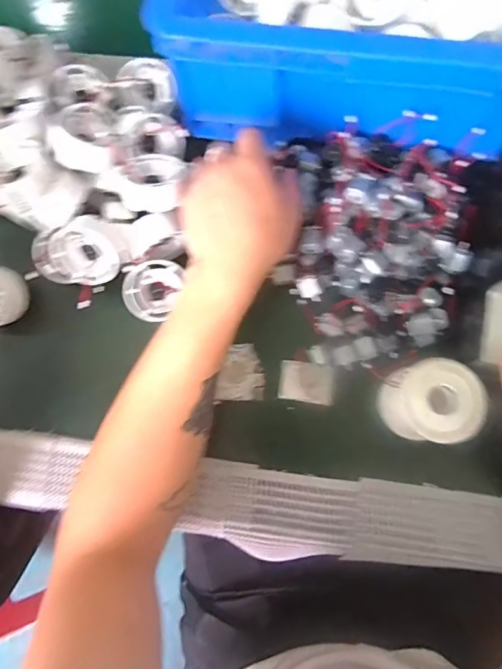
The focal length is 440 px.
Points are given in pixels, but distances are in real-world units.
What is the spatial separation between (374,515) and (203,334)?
22.1 cm

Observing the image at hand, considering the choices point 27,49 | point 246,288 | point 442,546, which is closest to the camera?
point 246,288

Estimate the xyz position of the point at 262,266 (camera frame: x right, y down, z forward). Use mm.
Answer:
(8, -49, 315)

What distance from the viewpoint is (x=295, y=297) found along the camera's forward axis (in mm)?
403

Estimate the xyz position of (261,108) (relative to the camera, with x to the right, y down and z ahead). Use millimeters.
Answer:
(9, -203, 392)

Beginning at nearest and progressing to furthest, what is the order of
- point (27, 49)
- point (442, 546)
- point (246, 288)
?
point (246, 288)
point (442, 546)
point (27, 49)

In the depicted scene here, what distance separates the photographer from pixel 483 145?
15.22 inches

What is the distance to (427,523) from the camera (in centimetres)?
37.5

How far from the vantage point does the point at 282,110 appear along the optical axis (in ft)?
1.296

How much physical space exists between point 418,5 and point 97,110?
0.274m

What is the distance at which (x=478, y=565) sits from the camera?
0.366m

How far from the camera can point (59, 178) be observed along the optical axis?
369 millimetres

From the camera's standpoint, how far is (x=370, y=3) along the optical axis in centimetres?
33.2

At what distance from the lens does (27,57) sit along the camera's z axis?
16.63 inches

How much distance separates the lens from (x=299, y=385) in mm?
400

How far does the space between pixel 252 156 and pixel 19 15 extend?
157.3cm

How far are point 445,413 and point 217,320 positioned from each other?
188 millimetres

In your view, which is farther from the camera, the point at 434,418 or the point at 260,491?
the point at 260,491

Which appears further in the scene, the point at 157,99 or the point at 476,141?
the point at 157,99

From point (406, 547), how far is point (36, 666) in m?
0.282

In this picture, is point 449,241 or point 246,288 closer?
point 246,288

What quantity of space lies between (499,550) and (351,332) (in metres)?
0.220

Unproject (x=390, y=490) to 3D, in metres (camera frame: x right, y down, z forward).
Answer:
(0.123, 0.137, 0.384)
